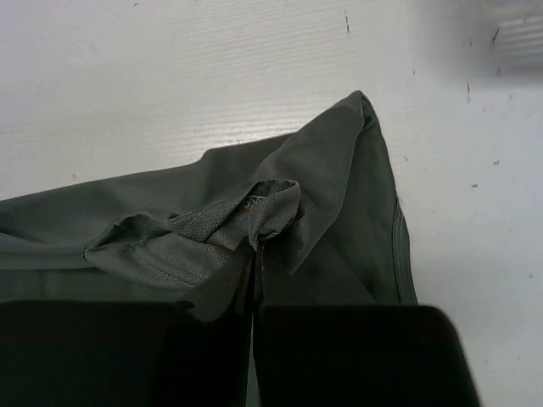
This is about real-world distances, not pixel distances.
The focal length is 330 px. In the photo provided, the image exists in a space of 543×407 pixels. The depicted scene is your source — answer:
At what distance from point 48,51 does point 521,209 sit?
0.408 metres

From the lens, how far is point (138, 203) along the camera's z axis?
27.0cm

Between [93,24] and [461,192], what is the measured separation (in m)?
0.334

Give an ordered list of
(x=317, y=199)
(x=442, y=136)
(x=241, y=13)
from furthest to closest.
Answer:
1. (x=241, y=13)
2. (x=442, y=136)
3. (x=317, y=199)

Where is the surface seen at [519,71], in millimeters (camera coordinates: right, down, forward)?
(177, -98, 235)

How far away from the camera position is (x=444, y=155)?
24.3cm

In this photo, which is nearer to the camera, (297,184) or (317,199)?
(297,184)

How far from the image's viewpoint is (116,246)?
0.228m

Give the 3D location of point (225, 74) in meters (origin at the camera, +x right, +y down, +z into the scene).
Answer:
(-0.038, -0.109, 0.269)

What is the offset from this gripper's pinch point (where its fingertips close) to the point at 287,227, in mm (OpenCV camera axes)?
(14, -8, 7)

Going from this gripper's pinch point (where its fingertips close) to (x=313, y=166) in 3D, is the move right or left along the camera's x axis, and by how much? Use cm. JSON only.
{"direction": "right", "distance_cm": 3.0}

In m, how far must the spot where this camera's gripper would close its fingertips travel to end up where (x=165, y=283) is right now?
0.072

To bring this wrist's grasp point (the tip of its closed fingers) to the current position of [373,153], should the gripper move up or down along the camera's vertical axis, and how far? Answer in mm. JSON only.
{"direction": "up", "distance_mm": 58}

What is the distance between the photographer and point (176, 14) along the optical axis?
0.906ft

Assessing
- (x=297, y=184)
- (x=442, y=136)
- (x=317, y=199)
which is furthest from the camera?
(x=442, y=136)

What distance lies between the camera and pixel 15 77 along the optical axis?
11.79 inches

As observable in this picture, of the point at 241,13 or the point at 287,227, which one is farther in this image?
the point at 241,13

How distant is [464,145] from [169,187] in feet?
0.749

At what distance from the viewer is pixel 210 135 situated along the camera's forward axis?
0.888 ft

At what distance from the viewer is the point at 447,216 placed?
0.242 metres

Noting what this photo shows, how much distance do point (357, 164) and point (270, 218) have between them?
12.7 cm

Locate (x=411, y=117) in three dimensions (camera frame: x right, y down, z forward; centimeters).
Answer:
(10.4, -6.8, 24.7)

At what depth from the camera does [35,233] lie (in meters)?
0.278

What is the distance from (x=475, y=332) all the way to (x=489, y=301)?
0.025m

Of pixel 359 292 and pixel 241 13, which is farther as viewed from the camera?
pixel 241 13

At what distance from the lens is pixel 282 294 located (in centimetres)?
8.4

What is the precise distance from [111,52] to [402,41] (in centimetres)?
24.1
